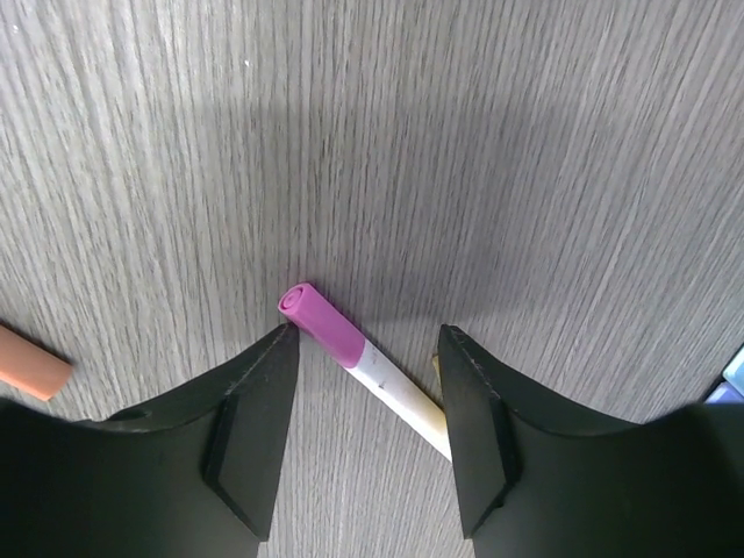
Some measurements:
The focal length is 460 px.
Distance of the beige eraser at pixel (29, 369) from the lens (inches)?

5.3 inches

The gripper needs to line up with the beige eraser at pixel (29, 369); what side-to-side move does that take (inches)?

left 4.0 inches

